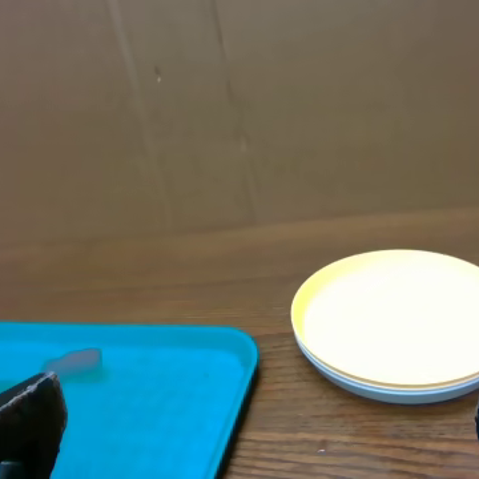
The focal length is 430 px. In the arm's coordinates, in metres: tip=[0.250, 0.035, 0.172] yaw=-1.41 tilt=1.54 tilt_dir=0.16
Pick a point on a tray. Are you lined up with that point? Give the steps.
Tray: at (156, 405)
Spot straight below the gripper: below the picture
Gap right in the picture ≈ -0.126 m
Gap up in the picture ≈ 0.185 m
Picture right, in the arm's axes = (cos(yaw), sin(yaw)) = (cos(-1.41), sin(-1.41)) = (0.160, -0.987)
Picture up, in the arm's axes = (-sin(yaw), cos(yaw)) = (0.987, 0.160)
Move = gap right × picture right + gap up × picture up = -0.126 × (0.160, -0.987) + 0.185 × (0.987, 0.160) = (0.162, 0.154) m
Goal = tip + move = (0.250, 0.035) + (0.162, 0.154) = (0.412, 0.189) m
Length of the move = √(0.162² + 0.154²) = 0.224 m
Lined up (within 0.02 m)? 0.224 ≥ 0.02, so no
